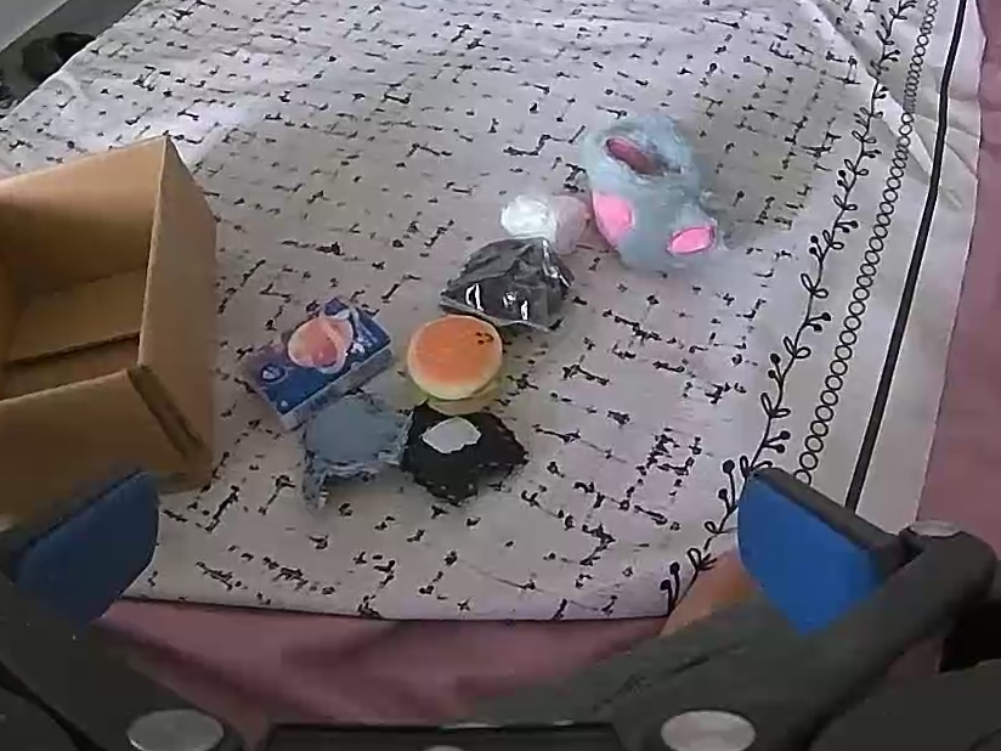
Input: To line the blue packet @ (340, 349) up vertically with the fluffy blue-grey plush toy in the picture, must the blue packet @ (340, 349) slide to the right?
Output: yes
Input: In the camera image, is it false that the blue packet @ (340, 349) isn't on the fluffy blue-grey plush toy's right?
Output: no
